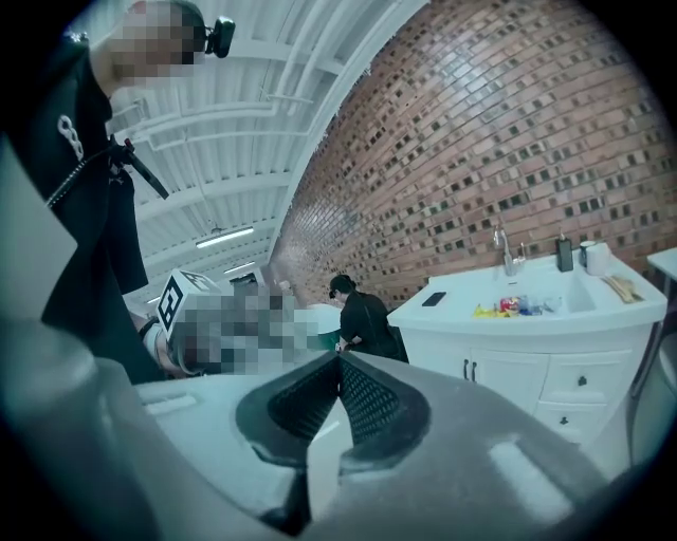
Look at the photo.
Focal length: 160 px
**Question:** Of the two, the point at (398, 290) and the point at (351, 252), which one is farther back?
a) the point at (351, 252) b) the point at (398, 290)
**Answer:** a) the point at (351, 252)

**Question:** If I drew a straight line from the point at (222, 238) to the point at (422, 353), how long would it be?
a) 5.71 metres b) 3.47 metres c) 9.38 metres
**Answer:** b) 3.47 metres

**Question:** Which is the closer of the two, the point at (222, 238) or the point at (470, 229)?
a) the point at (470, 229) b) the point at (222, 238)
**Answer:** a) the point at (470, 229)

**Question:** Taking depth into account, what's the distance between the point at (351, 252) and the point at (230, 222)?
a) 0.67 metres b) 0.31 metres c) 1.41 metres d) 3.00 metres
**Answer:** d) 3.00 metres

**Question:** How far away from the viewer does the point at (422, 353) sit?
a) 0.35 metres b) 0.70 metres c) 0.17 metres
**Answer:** b) 0.70 metres

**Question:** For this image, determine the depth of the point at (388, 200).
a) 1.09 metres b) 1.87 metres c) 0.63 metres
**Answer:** a) 1.09 metres

